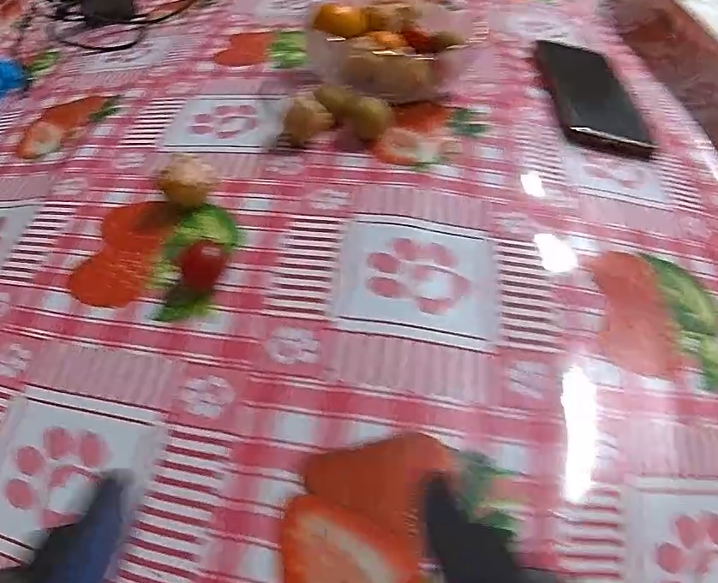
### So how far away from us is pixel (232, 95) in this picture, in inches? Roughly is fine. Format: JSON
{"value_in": 14}

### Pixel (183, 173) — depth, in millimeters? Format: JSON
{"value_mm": 250}

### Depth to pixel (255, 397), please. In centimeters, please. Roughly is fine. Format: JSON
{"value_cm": 19}

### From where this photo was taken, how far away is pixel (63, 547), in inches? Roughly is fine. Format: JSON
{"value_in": 3}

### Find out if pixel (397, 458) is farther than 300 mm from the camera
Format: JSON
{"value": false}

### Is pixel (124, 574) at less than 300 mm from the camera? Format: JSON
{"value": true}

